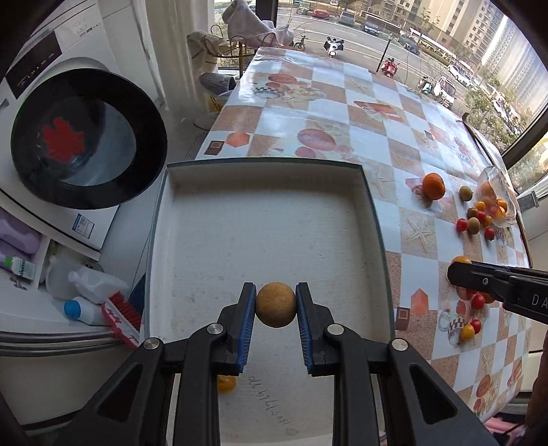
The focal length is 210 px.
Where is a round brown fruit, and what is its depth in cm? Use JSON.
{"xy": [276, 304], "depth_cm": 10.4}
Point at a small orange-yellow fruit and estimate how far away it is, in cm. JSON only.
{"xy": [226, 383], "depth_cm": 13.7}
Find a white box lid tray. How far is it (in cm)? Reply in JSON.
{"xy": [260, 220], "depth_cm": 20.8}
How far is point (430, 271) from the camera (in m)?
0.207
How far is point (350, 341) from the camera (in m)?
0.070
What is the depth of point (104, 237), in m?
0.686
